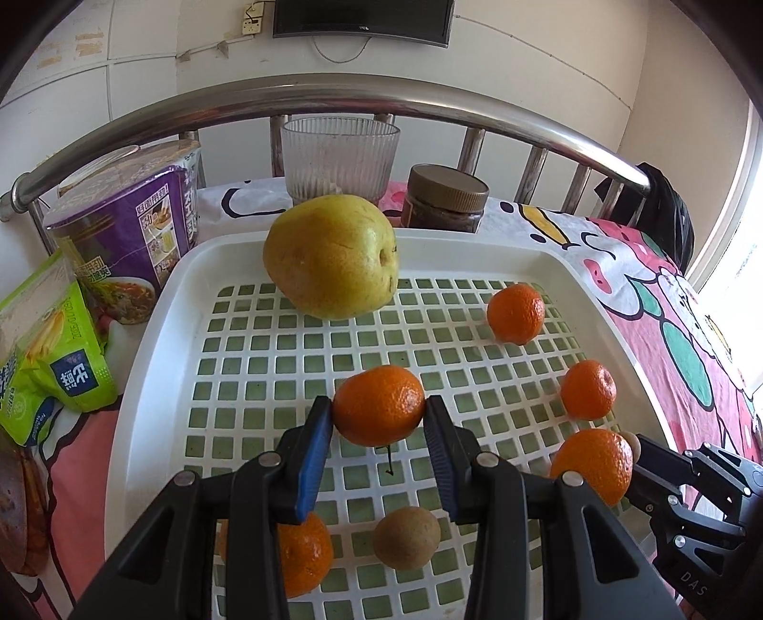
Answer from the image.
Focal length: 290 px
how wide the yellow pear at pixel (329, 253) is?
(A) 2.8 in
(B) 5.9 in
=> A
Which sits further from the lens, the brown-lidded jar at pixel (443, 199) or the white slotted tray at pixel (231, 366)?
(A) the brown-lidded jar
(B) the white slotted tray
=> A
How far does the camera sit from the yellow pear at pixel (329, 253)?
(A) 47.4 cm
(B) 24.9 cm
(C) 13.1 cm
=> C
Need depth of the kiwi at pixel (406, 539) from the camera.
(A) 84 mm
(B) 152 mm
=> A
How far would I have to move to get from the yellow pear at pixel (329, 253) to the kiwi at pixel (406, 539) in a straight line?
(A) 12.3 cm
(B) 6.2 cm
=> A
